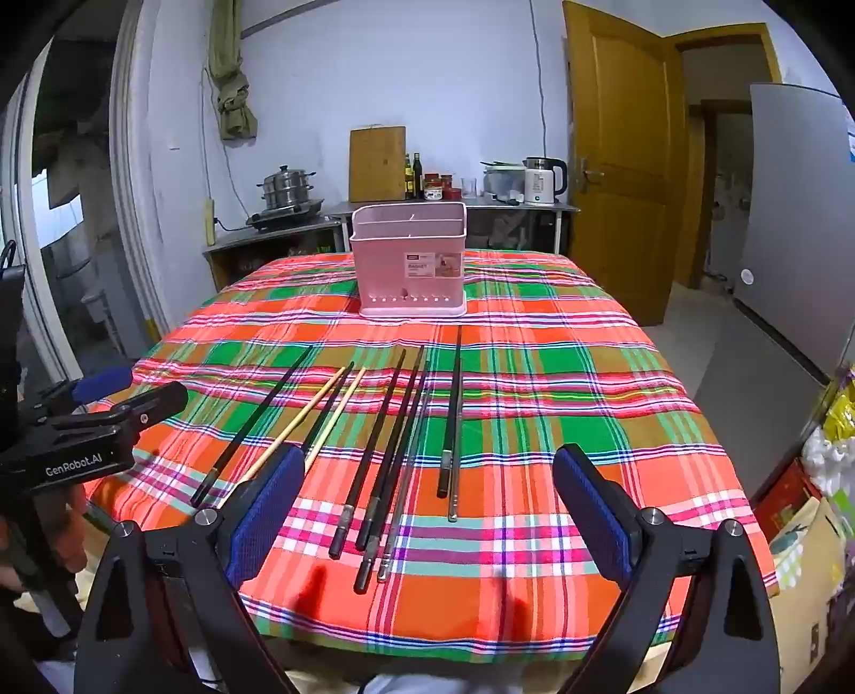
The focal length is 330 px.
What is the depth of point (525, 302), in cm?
45.6
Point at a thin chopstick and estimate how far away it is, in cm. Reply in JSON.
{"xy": [346, 519], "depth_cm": 19.8}
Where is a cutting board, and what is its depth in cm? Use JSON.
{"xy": [378, 150], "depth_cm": 153.8}
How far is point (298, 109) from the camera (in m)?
1.390
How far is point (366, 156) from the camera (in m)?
1.558
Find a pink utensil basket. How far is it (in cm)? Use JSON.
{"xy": [407, 246], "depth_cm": 39.0}
